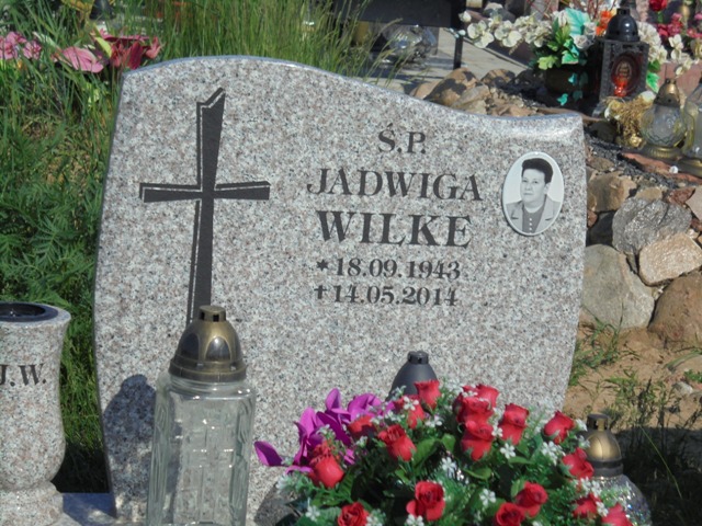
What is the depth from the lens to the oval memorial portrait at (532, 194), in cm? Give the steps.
Edges: (532, 152), (532, 235)
True size parallel to the image plane ≈ 11.8 cm
Apparent size = 235 - 152 = 83 px
Focal length ≈ 1900 px
Depth = focal length · true size / apparent size = 1900 · 11.8 / 83 = 270.1 cm
